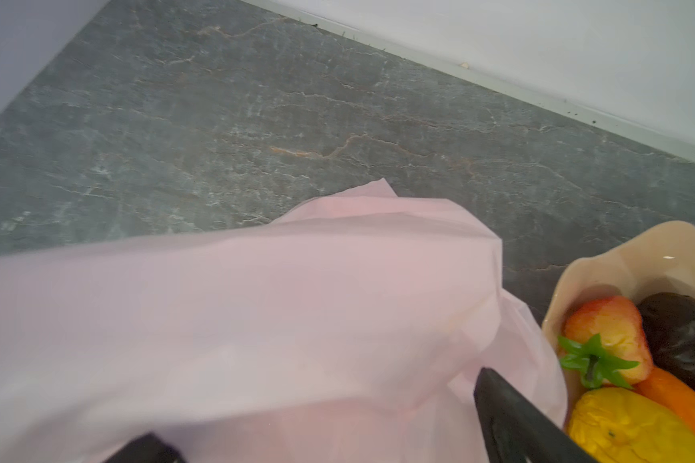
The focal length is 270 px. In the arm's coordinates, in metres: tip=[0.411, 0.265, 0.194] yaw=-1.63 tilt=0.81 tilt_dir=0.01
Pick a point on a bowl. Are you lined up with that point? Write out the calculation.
Bowl: pixel (664, 260)
Spot straight below the gripper: (361, 350)
Offset right in the image ≈ 0.262 m
Offset up in the image ≈ 0.068 m
Image right, in the arm's axes = (cos(yaw), sin(yaw)) = (cos(-1.63), sin(-1.63)) = (-0.059, -0.998)
Image up, in the arm's axes = (-sin(yaw), cos(yaw)) = (0.998, -0.059)
Move = offset right · image right + offset up · image up = 0.262 · (-0.059, -0.998) + 0.068 · (0.998, -0.059) = (0.052, -0.265) m
Goal = tip + move = (0.411, 0.265) + (0.052, -0.265) = (0.463, 0.000) m
Distance to move = √(0.052² + (-0.265)²) = 0.270 m
Lined up (within 0.02 m)? 0.270 ≥ 0.02, so no
